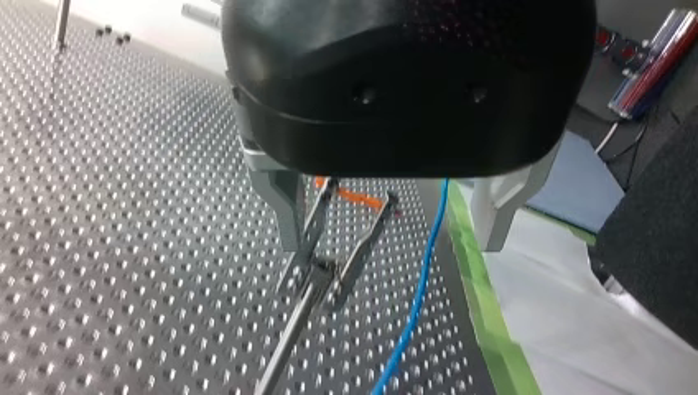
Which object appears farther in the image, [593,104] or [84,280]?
[593,104]

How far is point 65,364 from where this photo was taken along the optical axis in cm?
27.3

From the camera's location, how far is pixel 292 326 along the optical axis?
0.240 metres

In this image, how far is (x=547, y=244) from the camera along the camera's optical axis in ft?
2.637

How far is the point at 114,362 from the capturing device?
0.286m

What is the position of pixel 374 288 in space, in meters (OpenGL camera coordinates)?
(0.019, -0.071, -0.466)

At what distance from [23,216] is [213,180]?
7.27 inches

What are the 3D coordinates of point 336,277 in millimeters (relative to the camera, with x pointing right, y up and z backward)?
(-8, -29, -229)

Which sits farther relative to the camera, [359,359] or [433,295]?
[433,295]

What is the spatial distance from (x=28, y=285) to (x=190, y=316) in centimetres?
9.7

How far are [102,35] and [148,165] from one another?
38.2 cm

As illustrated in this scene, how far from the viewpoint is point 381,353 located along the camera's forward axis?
390 millimetres

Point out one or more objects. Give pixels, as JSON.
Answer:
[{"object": "orange-tipped clip", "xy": [353, 198]}, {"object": "blue cable", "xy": [422, 278]}]

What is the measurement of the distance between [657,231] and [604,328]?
24.1cm

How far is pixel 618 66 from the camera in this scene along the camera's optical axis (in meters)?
1.253

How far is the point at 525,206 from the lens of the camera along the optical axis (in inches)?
36.50

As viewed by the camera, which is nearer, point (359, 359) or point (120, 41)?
point (359, 359)

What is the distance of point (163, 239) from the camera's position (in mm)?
399
